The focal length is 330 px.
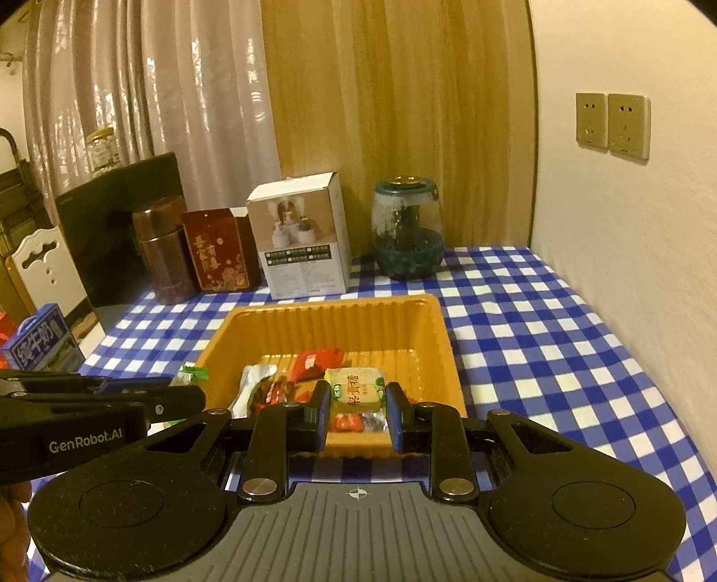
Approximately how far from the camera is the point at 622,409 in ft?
0.916

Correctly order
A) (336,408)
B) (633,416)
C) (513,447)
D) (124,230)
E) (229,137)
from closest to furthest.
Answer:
(513,447) < (336,408) < (633,416) < (124,230) < (229,137)

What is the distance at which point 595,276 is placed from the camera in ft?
1.425

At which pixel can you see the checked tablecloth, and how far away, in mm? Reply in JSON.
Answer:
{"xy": [529, 340], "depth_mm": 408}

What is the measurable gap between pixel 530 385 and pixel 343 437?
9.11 inches

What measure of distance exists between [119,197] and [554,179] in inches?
38.49

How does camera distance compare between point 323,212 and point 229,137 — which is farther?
point 229,137

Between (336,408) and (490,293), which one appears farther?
(490,293)

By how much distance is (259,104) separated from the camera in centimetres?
120.4

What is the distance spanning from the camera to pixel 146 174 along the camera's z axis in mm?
725

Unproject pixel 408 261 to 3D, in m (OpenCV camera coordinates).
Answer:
(0.084, -0.079, 0.545)

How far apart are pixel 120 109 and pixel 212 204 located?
29.60 inches

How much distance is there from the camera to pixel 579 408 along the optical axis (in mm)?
300

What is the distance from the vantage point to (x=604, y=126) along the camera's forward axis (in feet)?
1.075

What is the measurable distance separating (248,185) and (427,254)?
46.82 inches

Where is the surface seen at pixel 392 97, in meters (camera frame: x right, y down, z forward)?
(0.062, -0.379, 0.510)

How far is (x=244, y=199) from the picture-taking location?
1.453 m

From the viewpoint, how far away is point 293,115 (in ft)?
1.730
